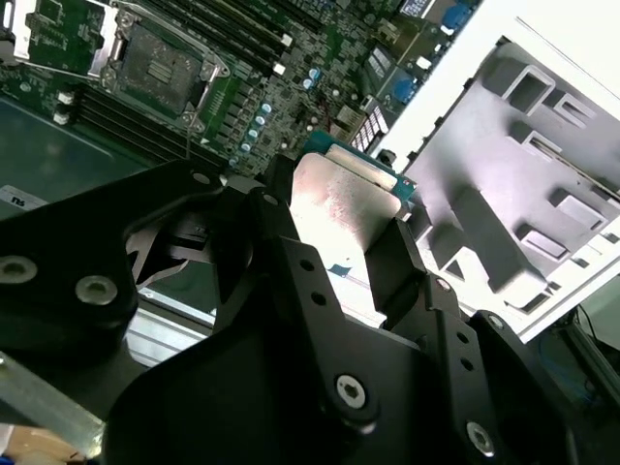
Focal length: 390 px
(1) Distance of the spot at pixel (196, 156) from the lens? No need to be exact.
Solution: 36 cm
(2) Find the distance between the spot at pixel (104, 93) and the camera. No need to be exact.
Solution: 33 cm
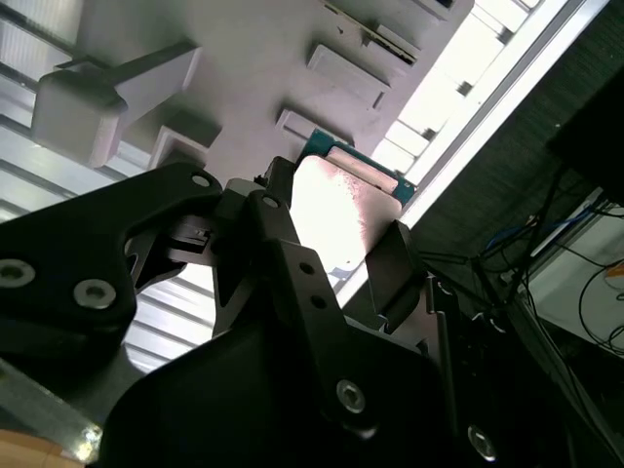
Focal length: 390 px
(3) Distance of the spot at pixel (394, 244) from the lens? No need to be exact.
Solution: 15 cm
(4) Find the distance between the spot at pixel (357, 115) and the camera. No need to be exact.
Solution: 28 cm
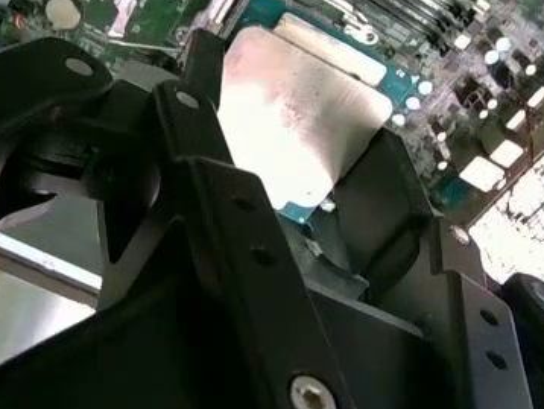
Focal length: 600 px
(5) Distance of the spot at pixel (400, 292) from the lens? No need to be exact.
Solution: 12 cm
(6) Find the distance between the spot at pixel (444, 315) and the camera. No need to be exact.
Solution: 10 cm
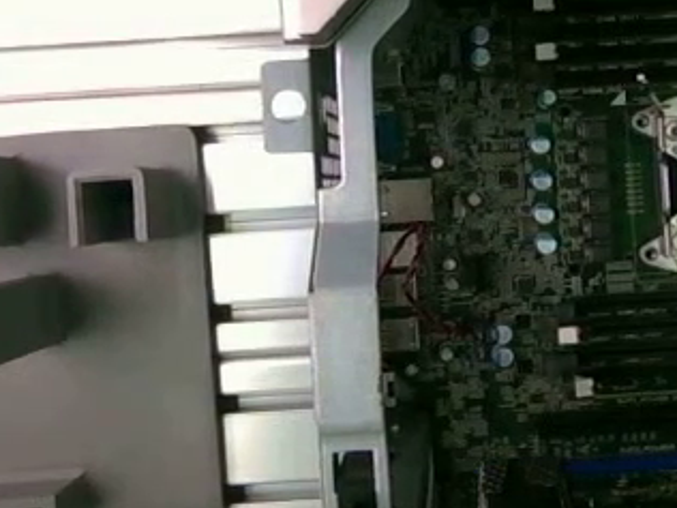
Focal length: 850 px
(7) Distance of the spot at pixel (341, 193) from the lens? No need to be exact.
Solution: 22 cm
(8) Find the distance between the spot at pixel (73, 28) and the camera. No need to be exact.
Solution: 39 cm
